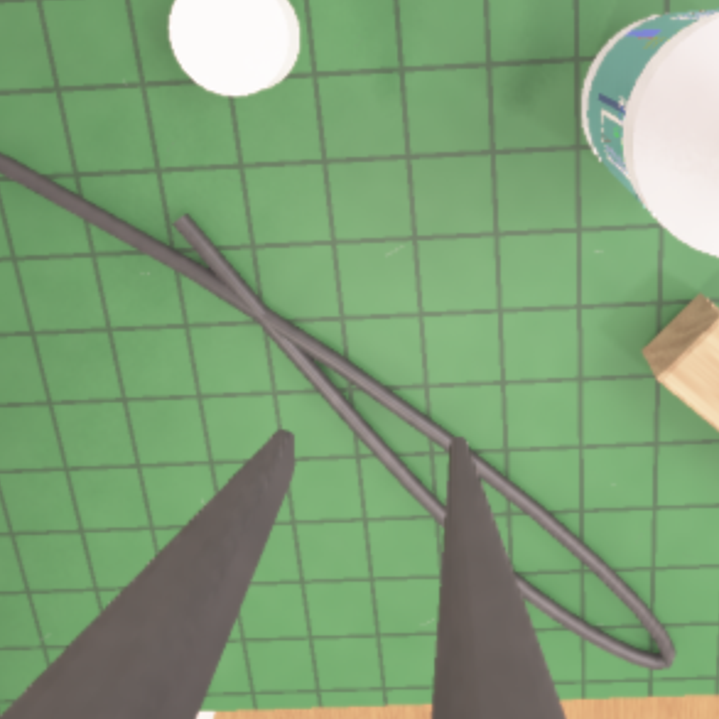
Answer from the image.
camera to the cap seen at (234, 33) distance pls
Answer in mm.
239
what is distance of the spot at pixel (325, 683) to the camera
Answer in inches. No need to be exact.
15
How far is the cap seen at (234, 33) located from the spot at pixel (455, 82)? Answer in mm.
75
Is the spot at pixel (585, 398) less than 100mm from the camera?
No
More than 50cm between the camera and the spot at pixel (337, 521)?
No
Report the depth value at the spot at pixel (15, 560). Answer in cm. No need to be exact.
36
